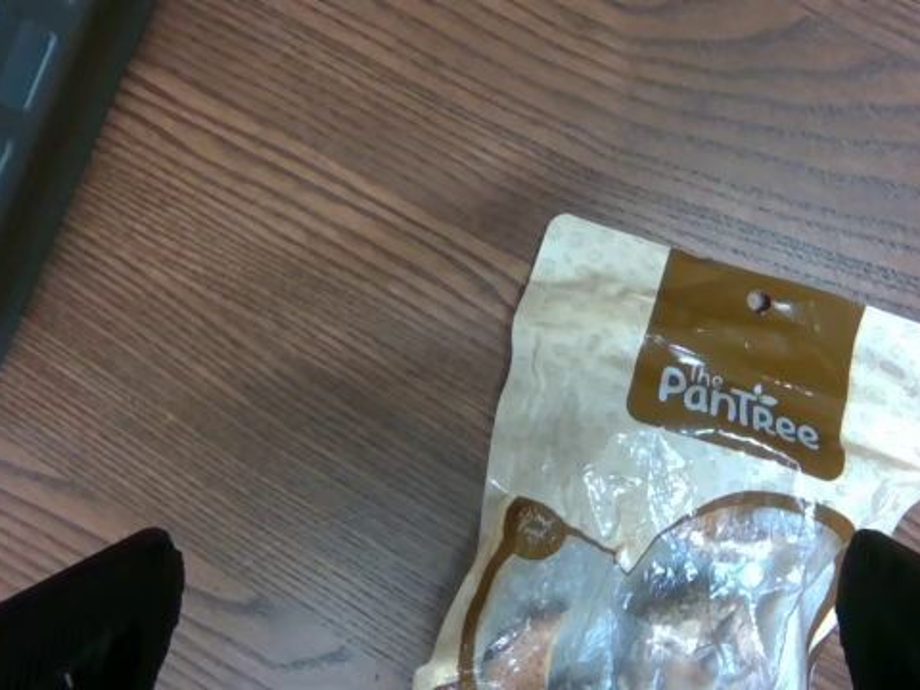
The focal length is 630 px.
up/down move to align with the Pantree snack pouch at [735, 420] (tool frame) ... 3.6 centimeters down
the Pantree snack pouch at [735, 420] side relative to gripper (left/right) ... Right
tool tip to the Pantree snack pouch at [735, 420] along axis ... 9.6 centimeters
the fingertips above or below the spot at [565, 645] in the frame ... Above
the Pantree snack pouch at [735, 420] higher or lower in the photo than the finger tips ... Higher
